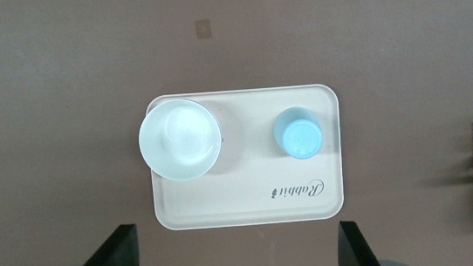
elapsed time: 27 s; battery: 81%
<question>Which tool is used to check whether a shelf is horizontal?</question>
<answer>A spirit level</answer>
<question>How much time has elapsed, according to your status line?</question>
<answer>27 s</answer>
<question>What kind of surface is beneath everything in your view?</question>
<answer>A plain brownish-grey surface</answer>
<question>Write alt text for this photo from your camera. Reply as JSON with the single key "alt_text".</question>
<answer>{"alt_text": "Overhead view of a white bowl and a light blue cup on a white rectangular tray"}</answer>
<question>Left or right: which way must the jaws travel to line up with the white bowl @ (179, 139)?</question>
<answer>Left</answer>
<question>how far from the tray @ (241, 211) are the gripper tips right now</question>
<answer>41.2 cm</answer>
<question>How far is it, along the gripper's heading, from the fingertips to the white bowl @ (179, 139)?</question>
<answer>36.6 cm</answer>
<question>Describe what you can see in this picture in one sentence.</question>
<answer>A white tray with rounded corners holds a white bowl and a small light blue cup, with dark gripper fingers showing at the bottom edge.</answer>
